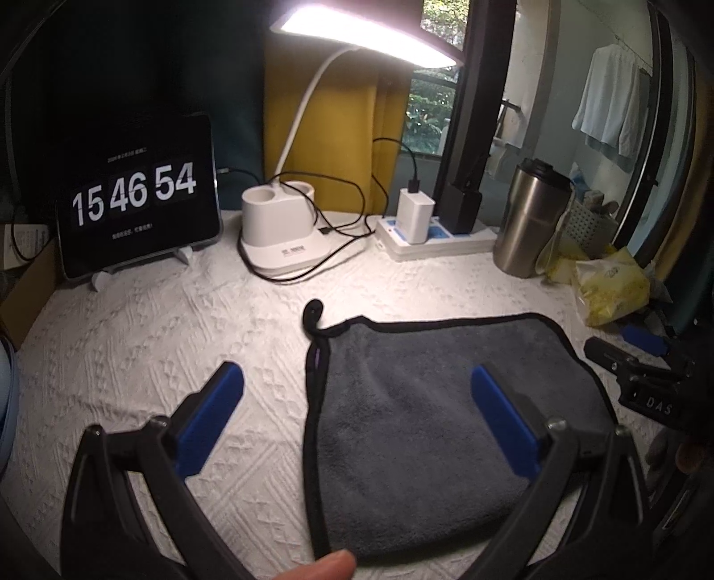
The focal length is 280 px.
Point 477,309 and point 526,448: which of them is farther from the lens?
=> Point 477,309.
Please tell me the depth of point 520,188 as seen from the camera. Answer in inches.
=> 11.6 inches.
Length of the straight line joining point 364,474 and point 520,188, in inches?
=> 14.1 inches.
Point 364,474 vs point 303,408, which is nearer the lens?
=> Point 364,474.
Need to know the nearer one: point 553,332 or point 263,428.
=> Point 263,428.
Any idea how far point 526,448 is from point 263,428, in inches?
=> 6.7 inches.
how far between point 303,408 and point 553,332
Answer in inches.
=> 11.3 inches.
